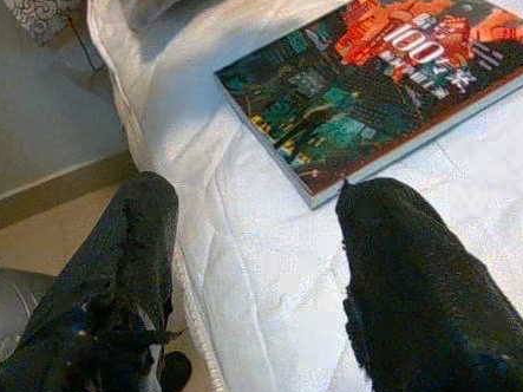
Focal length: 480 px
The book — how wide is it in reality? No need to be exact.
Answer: 20 centimetres
